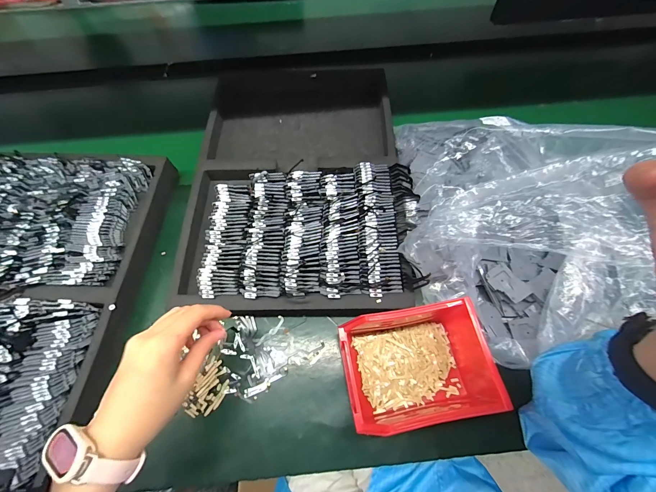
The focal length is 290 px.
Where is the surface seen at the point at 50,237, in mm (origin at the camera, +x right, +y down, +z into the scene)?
(-360, -11, 370)

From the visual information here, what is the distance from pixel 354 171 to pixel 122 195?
1.086 ft

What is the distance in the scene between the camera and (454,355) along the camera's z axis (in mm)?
335

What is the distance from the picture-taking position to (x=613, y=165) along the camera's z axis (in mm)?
230

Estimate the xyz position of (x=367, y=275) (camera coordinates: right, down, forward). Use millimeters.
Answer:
(47, 35, 342)

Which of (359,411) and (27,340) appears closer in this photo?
(359,411)

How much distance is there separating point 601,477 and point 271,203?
40.8cm

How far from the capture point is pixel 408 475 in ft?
1.25

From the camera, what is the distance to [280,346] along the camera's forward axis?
1.144ft

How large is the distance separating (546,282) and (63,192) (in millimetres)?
654

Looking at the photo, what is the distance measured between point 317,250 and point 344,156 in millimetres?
173

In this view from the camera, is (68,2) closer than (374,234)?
No

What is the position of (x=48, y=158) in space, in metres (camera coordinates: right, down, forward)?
(-0.420, -0.131, 0.429)

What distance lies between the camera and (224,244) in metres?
0.37

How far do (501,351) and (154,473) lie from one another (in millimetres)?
391

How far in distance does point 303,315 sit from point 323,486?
0.27 meters

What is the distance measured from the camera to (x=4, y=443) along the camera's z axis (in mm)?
284

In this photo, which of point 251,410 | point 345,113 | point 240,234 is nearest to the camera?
point 251,410

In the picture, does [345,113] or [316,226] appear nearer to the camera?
[316,226]

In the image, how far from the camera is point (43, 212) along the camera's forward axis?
38.8cm

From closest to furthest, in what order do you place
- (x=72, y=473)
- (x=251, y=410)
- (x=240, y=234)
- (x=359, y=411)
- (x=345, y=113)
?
1. (x=72, y=473)
2. (x=359, y=411)
3. (x=251, y=410)
4. (x=240, y=234)
5. (x=345, y=113)

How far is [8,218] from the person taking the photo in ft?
1.27

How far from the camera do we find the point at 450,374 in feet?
1.08
